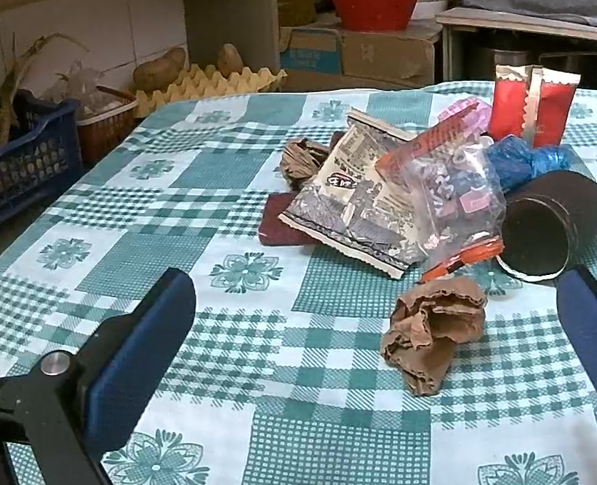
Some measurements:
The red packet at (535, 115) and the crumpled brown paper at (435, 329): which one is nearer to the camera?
The crumpled brown paper.
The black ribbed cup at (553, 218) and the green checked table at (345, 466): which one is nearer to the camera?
The green checked table.
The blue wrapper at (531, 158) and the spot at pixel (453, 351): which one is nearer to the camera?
The spot at pixel (453, 351).
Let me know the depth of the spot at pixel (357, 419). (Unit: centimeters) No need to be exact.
19 centimeters.
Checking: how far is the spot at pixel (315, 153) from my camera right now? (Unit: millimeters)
364 millimeters.
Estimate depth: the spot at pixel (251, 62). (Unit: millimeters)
936 millimeters.
